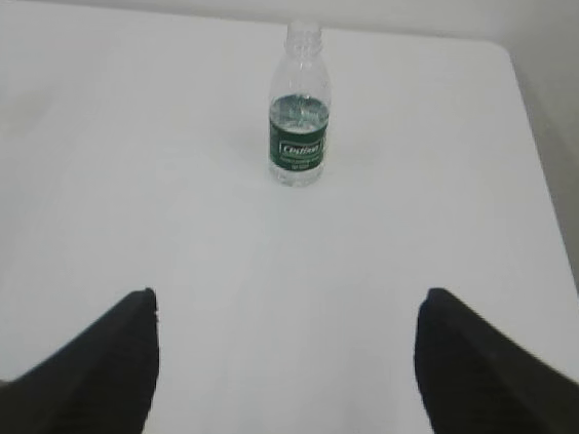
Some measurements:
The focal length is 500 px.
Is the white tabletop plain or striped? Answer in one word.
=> Plain
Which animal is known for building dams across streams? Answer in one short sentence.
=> Beavers are known for building dams across streams.
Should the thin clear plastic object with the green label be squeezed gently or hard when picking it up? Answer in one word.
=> Gently
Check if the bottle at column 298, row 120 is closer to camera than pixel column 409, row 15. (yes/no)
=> Yes
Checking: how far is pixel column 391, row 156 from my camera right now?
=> About 574 mm
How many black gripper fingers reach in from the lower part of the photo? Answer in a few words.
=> Two gripper fingers
